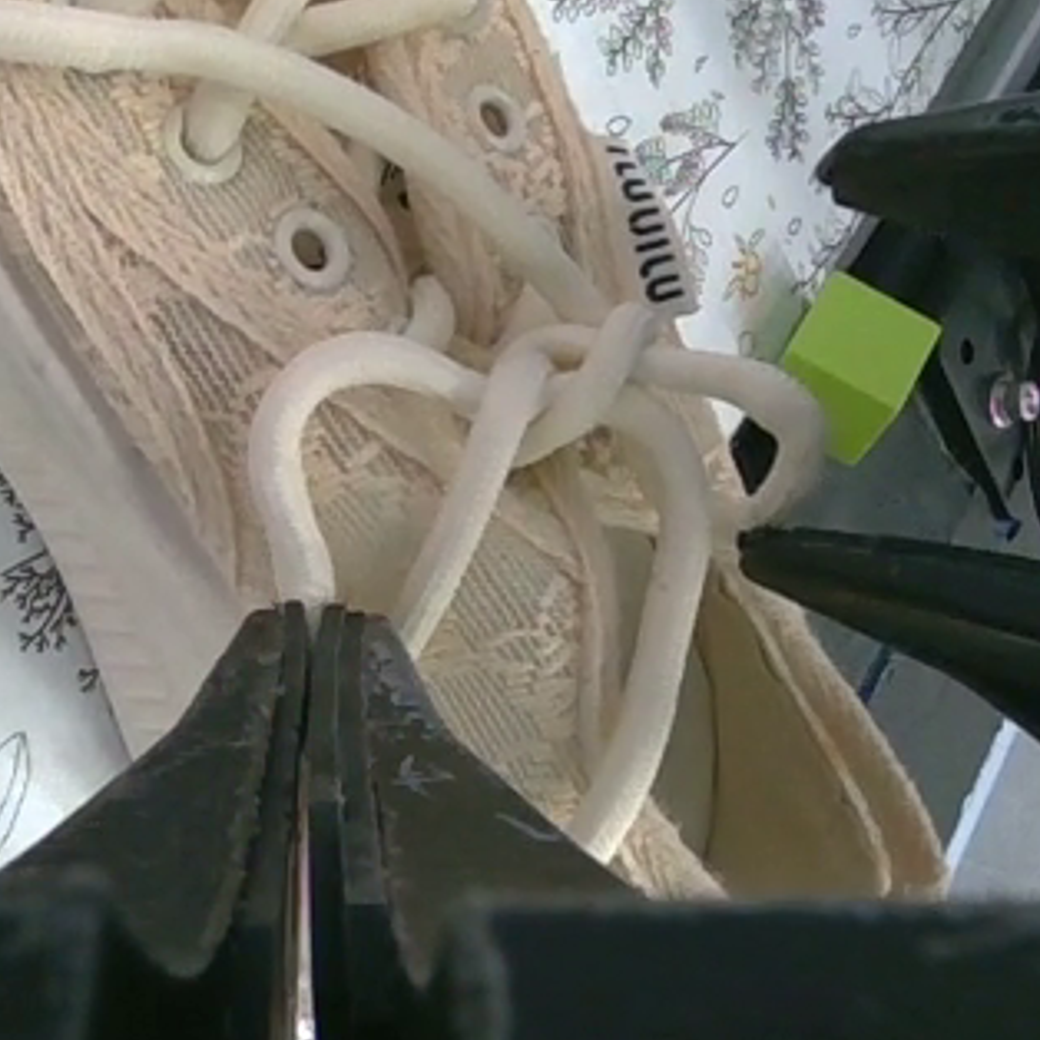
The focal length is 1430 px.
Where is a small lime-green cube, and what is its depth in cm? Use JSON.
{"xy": [862, 342], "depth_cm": 29.1}
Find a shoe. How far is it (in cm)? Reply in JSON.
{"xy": [180, 160], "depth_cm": 14.2}
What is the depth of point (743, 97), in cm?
29.2
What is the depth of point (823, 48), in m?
0.31
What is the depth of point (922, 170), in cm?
15.9
